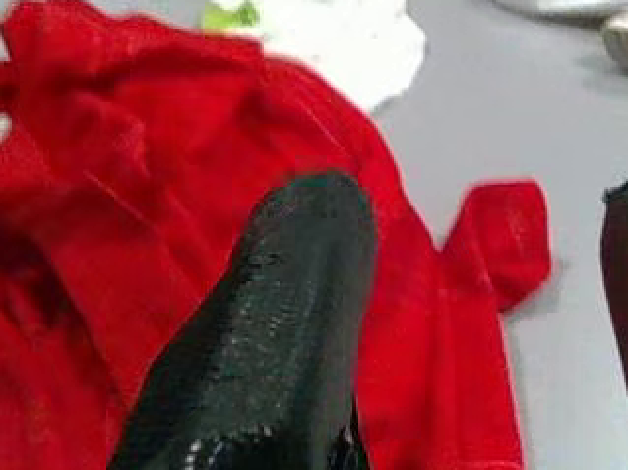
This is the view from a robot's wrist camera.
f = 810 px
Please tell me the depth of the red cloth at (x=85, y=174) as seen from the camera. Use a full sentence.
=> The picture puts the red cloth at (x=85, y=174) at a depth of 10.2 in.
Along the viewing direction, how far away is point (x=219, y=341)? Tell me briefly.
=> Point (x=219, y=341) has a depth from the camera of 2.7 in.
Tell me the distance from the camera to point (x=627, y=91). Tell me briefly.
=> Point (x=627, y=91) lies at roughly 18.2 in from the camera.
What's the range from the camera to point (x=298, y=189)? Tell me briefly.
=> The camera sees point (x=298, y=189) at a depth of 3.6 in.
Between point (x=115, y=256) and point (x=60, y=91), which is further from where the shot was taken? Use a full sentence.
=> Depth comparison of point (x=60, y=91) and point (x=115, y=256): the farther is point (x=60, y=91).
Between point (x=4, y=38) and point (x=546, y=46), which is at greater depth? Use a full sentence.
=> Comparing point (x=4, y=38) with point (x=546, y=46), the object at greater depth is point (x=546, y=46).
Tell me how far it is between the red cloth at (x=85, y=174) and point (x=60, y=91). Use a full sentence.
=> In the real scene, the red cloth at (x=85, y=174) and point (x=60, y=91) are separated by 2.7 in, point to point.
